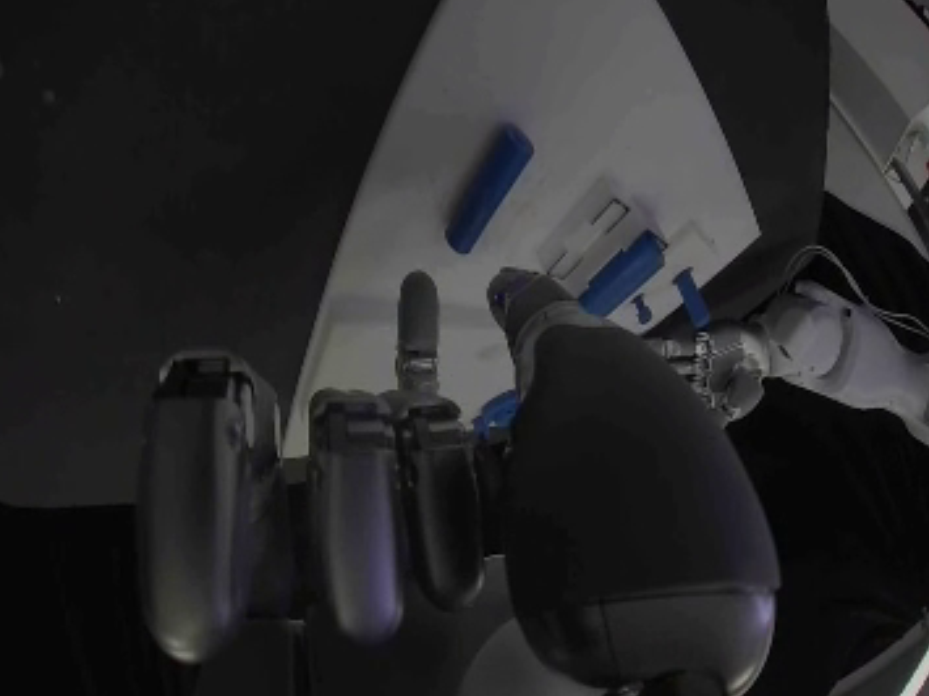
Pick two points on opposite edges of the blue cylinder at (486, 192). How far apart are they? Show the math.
Physical size ≈ 5.1 cm
Edge pixels: (453, 249), (521, 134)
Size in the image = √((521 - 453)² + (249 - 134)²) = 134 px
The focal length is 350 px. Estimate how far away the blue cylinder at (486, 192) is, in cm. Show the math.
Distance from the camera = focal length · physical size / size in the image = 350 · 5.1 / 134 = 13.3 cm
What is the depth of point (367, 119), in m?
0.110
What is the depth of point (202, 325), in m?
0.146
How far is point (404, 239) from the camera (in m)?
0.163
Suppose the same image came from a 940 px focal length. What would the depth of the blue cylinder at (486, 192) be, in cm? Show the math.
Distance from the camera = focal length · physical size / size in the image = 940 · 5.1 / 134 = 35.8 cm
